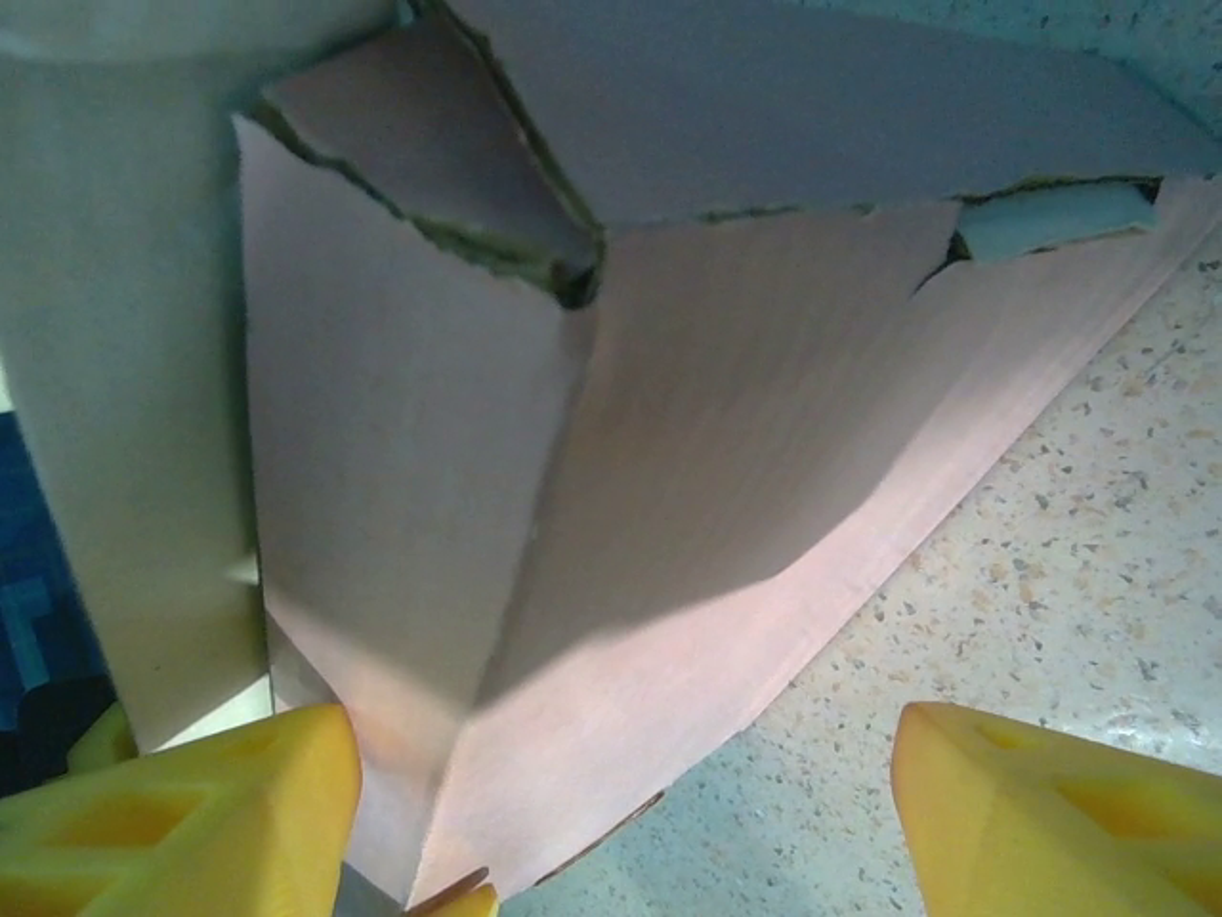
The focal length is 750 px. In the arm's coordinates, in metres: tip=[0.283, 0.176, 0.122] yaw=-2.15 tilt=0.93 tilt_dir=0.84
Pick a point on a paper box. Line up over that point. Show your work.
Paper box: at (659, 304)
Going straight down, the gripper lands at: (1046, 519)
Error right in the picture ≈ 0.020 m (measured parallel to the ground, though from here the point appears left of the landing spot)
Error up in the picture ≈ 0.056 m
Picture right, in the arm's axes = (cos(yaw), sin(yaw)) = (cos(-2.15), sin(-2.15)) = (-0.547, -0.837)
Picture up, in the arm's axes = (-sin(yaw), cos(yaw)) = (0.837, -0.547)
Move = error right · picture right + error up · picture up = 0.020 · (-0.547, -0.837) + 0.056 · (0.837, -0.547) = (0.036, -0.047) m
Goal = tip + move = (0.283, 0.176) + (0.036, -0.047) = (0.319, 0.129) m
Distance to move = √(0.036² + (-0.047)²) = 0.059 m
Lined up before the move (within 0.02 m)? 0.059 ≥ 0.02, so no
